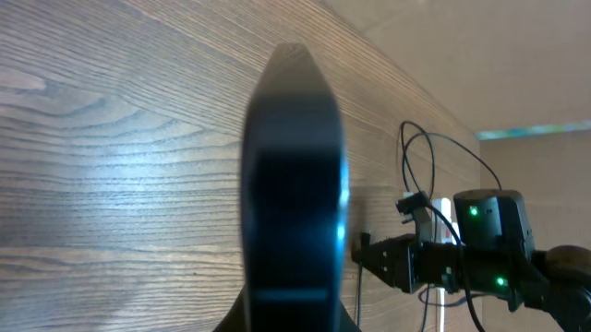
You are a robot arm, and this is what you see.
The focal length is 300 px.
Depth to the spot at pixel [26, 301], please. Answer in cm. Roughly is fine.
21
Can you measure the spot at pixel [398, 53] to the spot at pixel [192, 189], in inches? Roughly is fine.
19
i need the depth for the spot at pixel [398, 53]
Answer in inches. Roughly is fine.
23
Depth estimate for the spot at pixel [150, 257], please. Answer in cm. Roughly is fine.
27
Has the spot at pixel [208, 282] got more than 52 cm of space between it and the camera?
No
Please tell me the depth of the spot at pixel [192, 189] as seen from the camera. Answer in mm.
301
